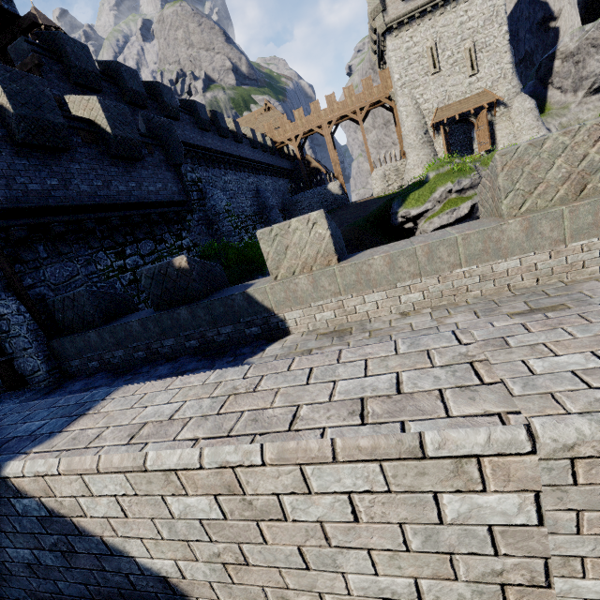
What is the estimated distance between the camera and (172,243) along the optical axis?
13.2 m

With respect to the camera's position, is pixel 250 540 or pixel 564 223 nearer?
pixel 250 540

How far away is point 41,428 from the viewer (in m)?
2.57

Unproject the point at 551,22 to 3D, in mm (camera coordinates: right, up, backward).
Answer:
(35293, 38842, -42062)

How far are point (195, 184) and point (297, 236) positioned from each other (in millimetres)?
18436

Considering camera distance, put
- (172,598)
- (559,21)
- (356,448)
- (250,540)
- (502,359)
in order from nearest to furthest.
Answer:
(356,448), (502,359), (250,540), (172,598), (559,21)

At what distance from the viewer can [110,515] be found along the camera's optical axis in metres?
2.00

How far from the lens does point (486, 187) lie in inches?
198

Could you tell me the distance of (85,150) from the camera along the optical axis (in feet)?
31.6

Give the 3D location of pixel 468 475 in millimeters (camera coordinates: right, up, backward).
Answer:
(694, -724, -1236)

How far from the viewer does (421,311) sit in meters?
4.95

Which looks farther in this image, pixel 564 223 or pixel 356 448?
pixel 564 223

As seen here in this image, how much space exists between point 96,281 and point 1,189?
3159 millimetres

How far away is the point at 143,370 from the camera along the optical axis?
6.48 meters

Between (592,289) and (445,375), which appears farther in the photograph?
(592,289)

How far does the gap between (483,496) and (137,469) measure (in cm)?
180

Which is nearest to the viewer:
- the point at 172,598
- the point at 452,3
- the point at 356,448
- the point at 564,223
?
the point at 356,448

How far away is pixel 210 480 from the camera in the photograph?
1.64m

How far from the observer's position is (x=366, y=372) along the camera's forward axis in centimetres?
184

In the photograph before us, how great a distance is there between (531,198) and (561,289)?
138 cm

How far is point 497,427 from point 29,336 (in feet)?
31.6

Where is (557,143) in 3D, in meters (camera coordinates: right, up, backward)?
(3.55, 2.15, -4.13)

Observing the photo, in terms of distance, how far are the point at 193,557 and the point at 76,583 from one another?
1.46m
